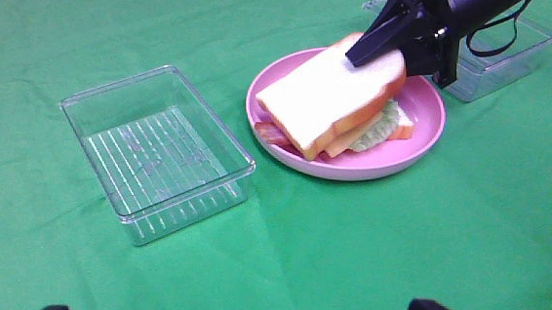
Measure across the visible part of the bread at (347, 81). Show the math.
Real size ≈ 13.1 cm
Edges: (281, 129), (392, 50)
Size in pixels = √((392 - 281)² + (129 - 50)²) = 136 px
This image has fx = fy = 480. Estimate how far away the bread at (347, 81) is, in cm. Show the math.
Depth = focal length × real size / size in pixels = 480 × 13.1 / 136 = 46.2 cm
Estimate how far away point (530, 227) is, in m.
0.447
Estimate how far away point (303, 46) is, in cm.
65.2
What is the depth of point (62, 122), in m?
0.557
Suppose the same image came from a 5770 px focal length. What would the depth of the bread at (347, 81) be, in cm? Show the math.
Depth = focal length × real size / size in pixels = 5770 × 13.1 / 136 = 555.8 cm
